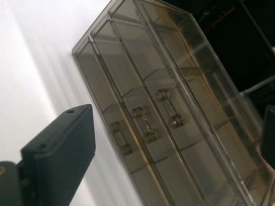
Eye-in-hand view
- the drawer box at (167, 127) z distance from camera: 19.0 cm
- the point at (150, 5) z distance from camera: 22.2 cm
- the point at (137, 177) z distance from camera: 21.9 cm
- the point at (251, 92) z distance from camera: 156.8 cm
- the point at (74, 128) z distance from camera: 8.0 cm
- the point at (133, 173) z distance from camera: 22.3 cm
